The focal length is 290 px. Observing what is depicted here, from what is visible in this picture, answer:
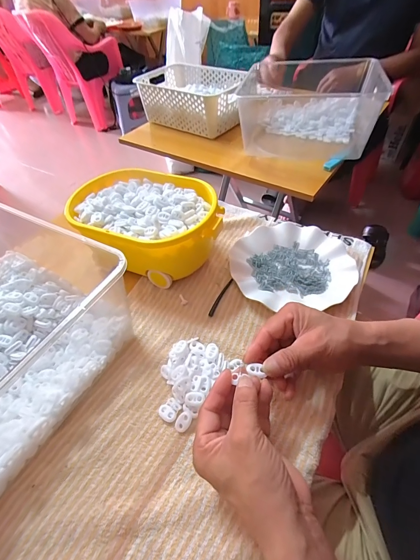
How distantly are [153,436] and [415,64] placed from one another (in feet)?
4.819

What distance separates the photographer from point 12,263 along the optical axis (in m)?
0.427

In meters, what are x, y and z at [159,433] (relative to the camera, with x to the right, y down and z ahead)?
(-0.057, 0.172, 0.326)

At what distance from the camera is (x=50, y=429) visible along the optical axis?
315 millimetres

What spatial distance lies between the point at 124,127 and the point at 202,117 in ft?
4.920

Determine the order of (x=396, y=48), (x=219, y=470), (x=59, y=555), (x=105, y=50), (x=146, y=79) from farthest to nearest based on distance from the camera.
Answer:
(x=105, y=50), (x=396, y=48), (x=146, y=79), (x=59, y=555), (x=219, y=470)

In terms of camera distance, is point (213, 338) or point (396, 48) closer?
point (213, 338)

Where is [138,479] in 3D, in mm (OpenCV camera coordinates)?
(-74, 205, 299)

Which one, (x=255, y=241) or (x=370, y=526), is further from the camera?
(x=255, y=241)

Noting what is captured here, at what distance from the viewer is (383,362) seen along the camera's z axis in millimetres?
328

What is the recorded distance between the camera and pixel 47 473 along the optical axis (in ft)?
1.008

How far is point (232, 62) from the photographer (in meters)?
1.370

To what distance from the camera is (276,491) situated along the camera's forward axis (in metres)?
0.215

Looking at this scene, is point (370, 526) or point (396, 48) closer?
point (370, 526)

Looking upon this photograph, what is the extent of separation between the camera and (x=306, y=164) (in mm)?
683

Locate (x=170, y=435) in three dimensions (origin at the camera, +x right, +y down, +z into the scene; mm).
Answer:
(-44, 174, 324)

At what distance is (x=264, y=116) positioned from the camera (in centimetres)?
82.4

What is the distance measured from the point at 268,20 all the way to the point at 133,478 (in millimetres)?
1909

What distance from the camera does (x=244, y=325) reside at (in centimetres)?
40.9

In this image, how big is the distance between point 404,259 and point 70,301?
1.233 metres

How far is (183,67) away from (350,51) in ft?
2.670

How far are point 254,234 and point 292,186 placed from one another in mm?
213

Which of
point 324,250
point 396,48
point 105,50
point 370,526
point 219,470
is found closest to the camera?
point 219,470
